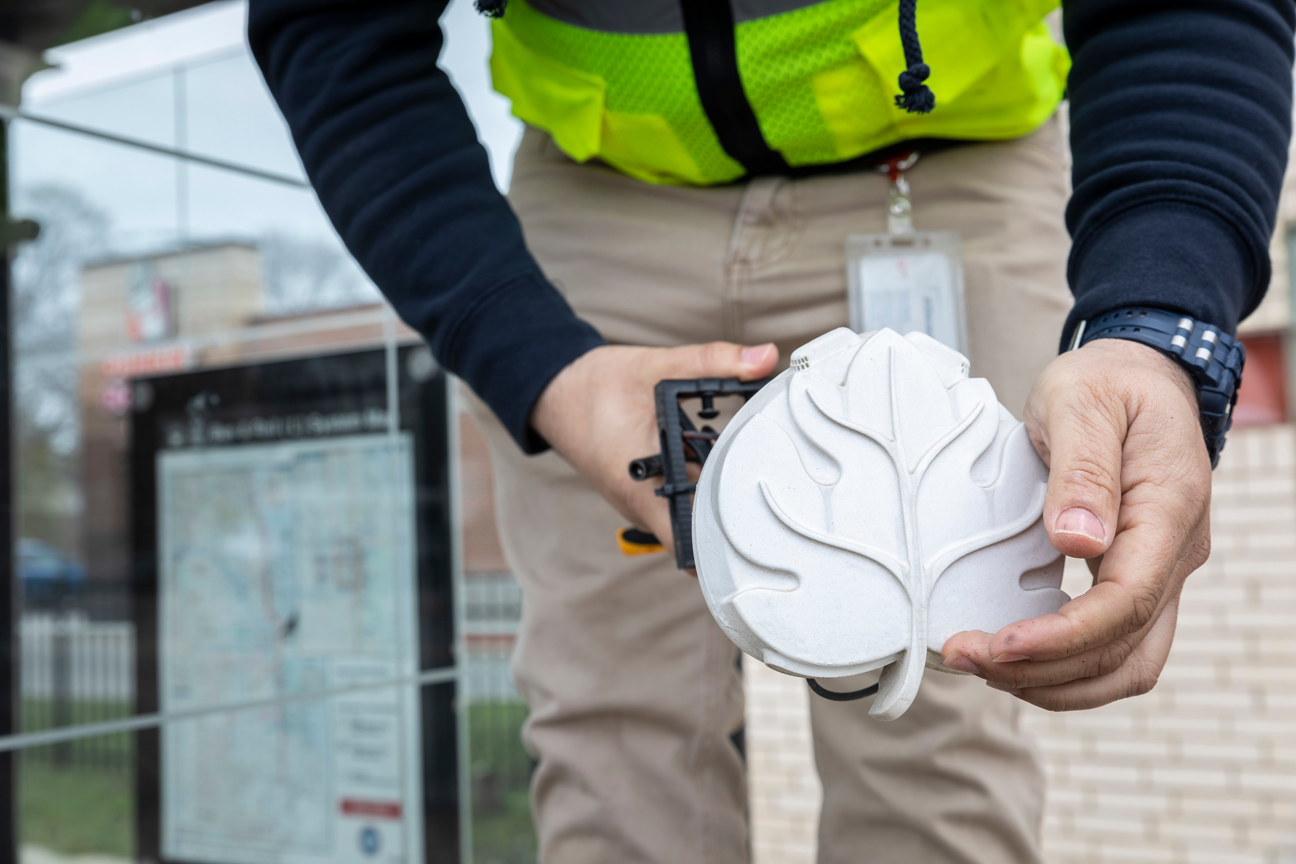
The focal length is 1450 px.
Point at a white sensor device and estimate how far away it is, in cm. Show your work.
Pixel: (872, 514)
Edges: (713, 608), (1020, 425)
Apparent span = √((1020 - 713)² + (608 - 425)²) = 357 px
Actual span ≈ 16.0 cm
Depth = focal length · actual span / apparent span = 1450 · 16.0 / 357 = 65.0 cm
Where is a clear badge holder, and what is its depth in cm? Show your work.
Pixel: (906, 272)
Edges: (880, 166), (927, 334)
Apparent span = √((927 - 880)² + (334 - 166)²) = 174 px
Actual span ≈ 10.5 cm
Depth = focal length · actual span / apparent span = 1450 · 10.5 / 174 = 87.5 cm
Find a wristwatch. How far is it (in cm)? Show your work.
Pixel: (1189, 352)
Edges: (1112, 310), (1237, 399)
Apparent span = √((1237 - 1112)² + (399 - 310)²) = 153 px
Actual span ≈ 7.2 cm
Depth = focal length · actual span / apparent span = 1450 · 7.2 / 153 = 68.2 cm
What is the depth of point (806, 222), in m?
0.90
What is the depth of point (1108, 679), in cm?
62.7
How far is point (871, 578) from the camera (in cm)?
64.0
